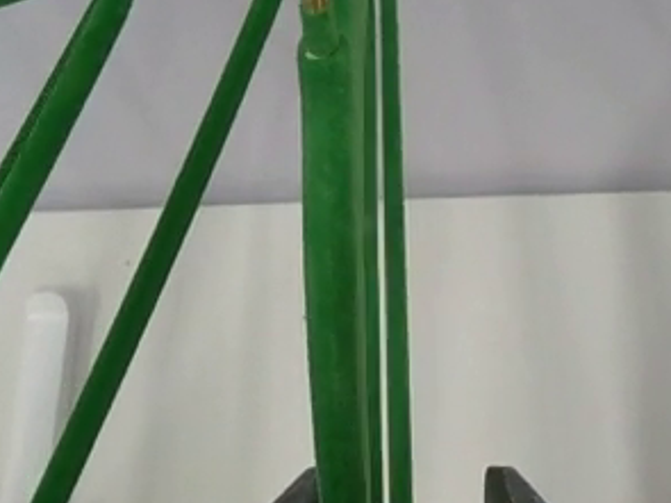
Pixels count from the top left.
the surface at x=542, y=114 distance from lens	593 mm
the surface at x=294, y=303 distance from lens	637 mm
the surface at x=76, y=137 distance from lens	635 mm
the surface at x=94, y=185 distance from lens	683 mm
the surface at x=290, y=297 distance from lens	640 mm
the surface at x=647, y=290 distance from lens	607 mm
